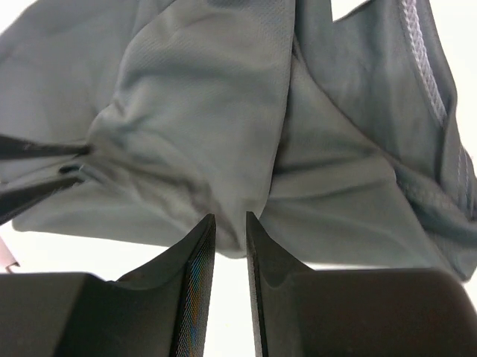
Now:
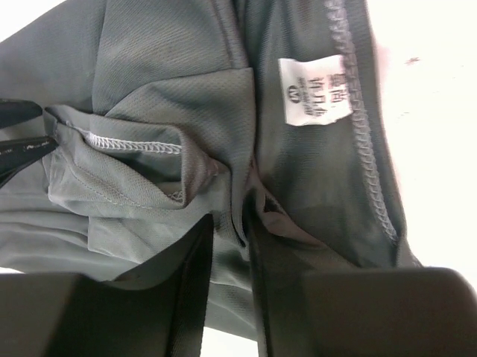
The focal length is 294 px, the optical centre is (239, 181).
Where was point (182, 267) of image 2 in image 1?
on the gripper
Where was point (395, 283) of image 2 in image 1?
on the gripper
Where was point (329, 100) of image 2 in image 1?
out of view
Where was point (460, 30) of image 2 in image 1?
out of view
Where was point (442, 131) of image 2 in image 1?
out of view
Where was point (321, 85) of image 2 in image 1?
out of view
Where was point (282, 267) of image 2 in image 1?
on the gripper
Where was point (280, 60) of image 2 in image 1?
out of view
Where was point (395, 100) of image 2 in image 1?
out of view
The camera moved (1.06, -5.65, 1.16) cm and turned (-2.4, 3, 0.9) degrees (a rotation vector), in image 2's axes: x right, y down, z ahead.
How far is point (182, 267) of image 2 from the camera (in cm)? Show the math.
In image 1: it moves with the camera, so can't triangulate
Estimated depth ≈ 8.3 cm
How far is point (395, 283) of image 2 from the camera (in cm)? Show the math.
In image 1: it moves with the camera, so can't triangulate
Estimated depth ≈ 3.3 cm
